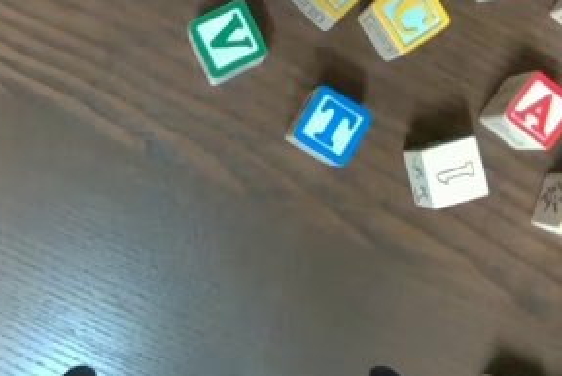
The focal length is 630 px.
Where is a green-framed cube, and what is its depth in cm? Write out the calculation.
Position in the image: (226, 39)
Edges: (197, 57), (258, 26)
Span in the image = √((258 - 197)² + (57 - 26)²) = 68 px
Real span ≈ 3.3 cm
Depth = focal length × real span / span in the image = 630 × 3.3 / 68 = 30.6 cm
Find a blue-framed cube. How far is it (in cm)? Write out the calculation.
Position in the image: (333, 119)
Edges: (313, 156), (347, 99)
Span in the image = √((347 - 313)² + (156 - 99)²) = 66 px
Real span ≈ 3.2 cm
Depth = focal length × real span / span in the image = 630 × 3.2 / 66 = 30.5 cm
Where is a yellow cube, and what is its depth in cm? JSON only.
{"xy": [403, 20], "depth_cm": 30.7}
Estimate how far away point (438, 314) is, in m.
0.346
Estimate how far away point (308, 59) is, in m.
0.337
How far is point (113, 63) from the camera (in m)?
0.333
